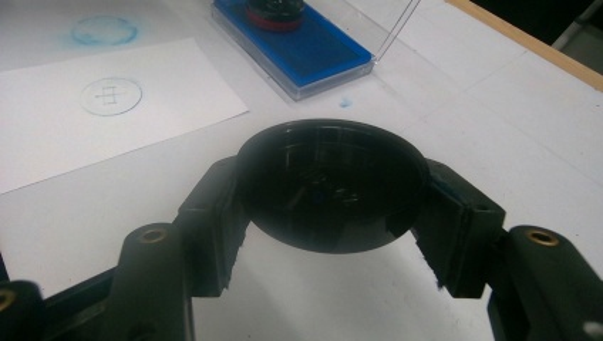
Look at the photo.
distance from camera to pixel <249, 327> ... 144 millimetres
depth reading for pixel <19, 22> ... 246 millimetres
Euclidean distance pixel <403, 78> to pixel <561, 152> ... 145 millimetres
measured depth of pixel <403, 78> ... 285 millimetres
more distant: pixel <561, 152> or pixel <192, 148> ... Pixel <561, 152>
